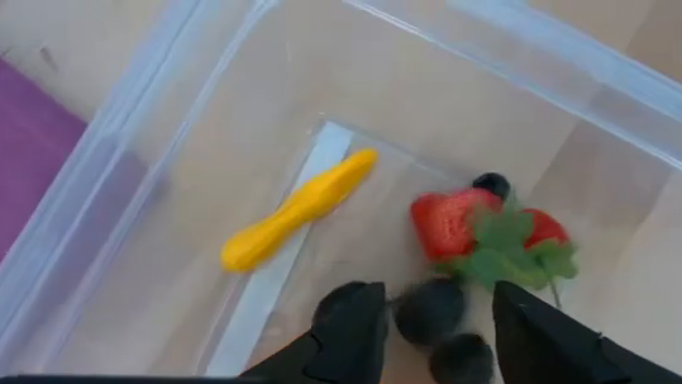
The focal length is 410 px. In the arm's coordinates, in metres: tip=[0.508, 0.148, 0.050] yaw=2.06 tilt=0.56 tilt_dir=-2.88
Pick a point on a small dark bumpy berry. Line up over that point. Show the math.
Small dark bumpy berry: at (461, 360)
Where the gripper would land: (414, 305)
Error right in the picture ≈ 0.014 m
Error up in the picture ≈ -0.018 m
Picture right, in the arm's axes = (cos(yaw), sin(yaw)) = (cos(2.06), sin(2.06)) = (-0.470, 0.883)
Picture up, in the arm's axes = (-sin(yaw), cos(yaw)) = (-0.883, -0.470)
Move = error right * picture right + error up * picture up = 0.014 * (-0.470, 0.883) + (-0.018) * (-0.883, -0.470) = (0.009, 0.021) m
New position = tip + move = (0.508, 0.148) + (0.009, 0.021) = (0.517, 0.169) m
Length of the move = sqrt(0.009^2 + 0.021^2) = 0.023 m
Lined up before the move (within 0.02 m)? 0.023 >= 0.02, so no
